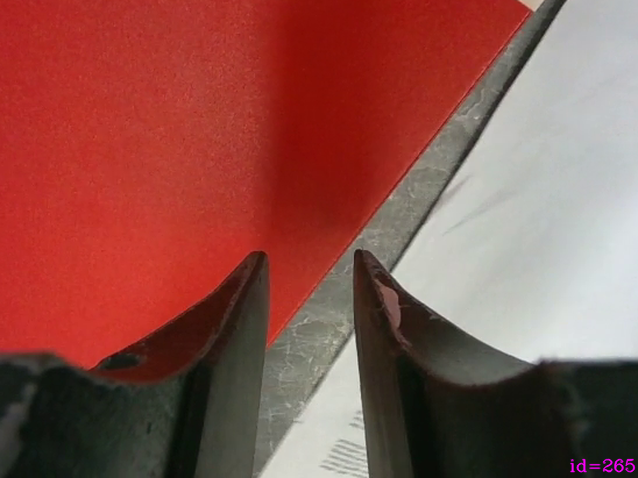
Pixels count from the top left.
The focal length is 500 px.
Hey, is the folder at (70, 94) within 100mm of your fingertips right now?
yes
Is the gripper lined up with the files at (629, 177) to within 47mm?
no
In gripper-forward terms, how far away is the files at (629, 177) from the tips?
about 35mm
